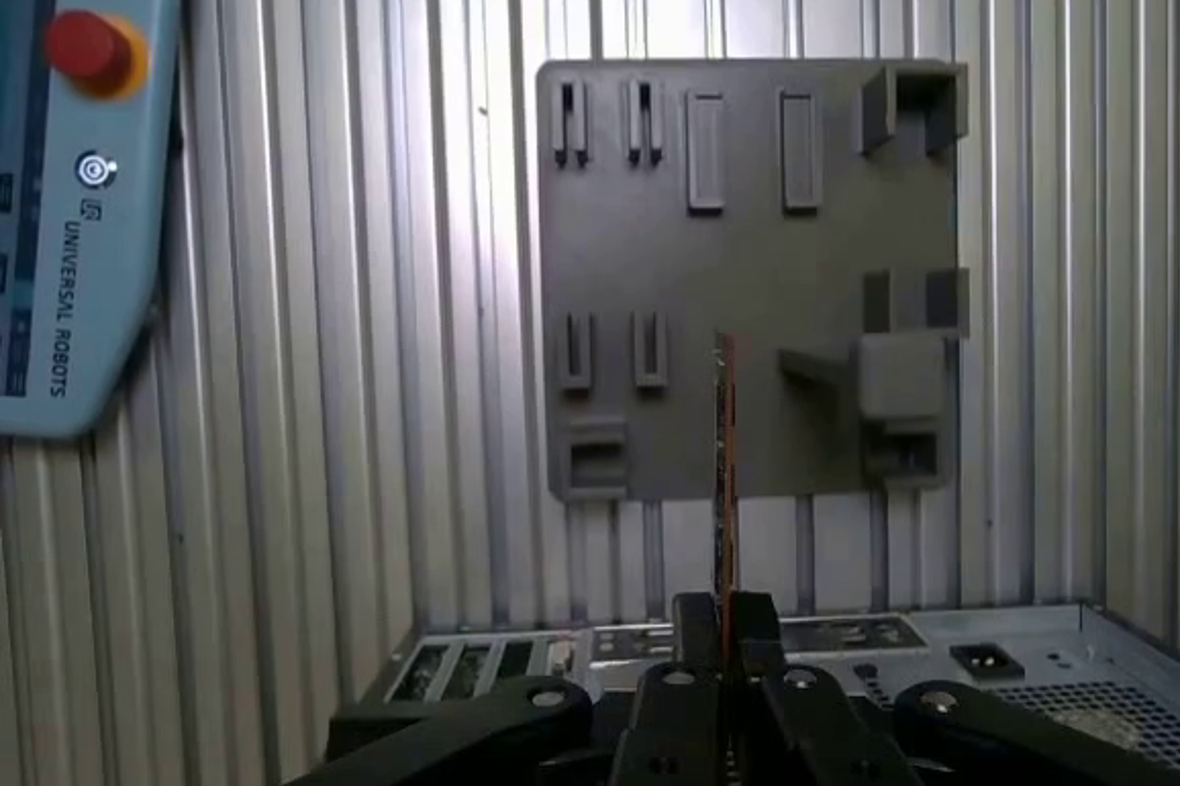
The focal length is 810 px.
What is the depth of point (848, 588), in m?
0.419
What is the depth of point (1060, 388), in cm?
41.9
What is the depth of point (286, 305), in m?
0.396
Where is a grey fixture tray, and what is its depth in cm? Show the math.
Pixel: (764, 201)
Edges: (751, 62), (755, 495)
Apparent span = √((755 − 751)² + (495 − 62)²) = 433 px
True span ≈ 21.4 cm
Distance = focal length × true span ÷ apparent span = 810 × 21.4 ÷ 433 = 40.0 cm
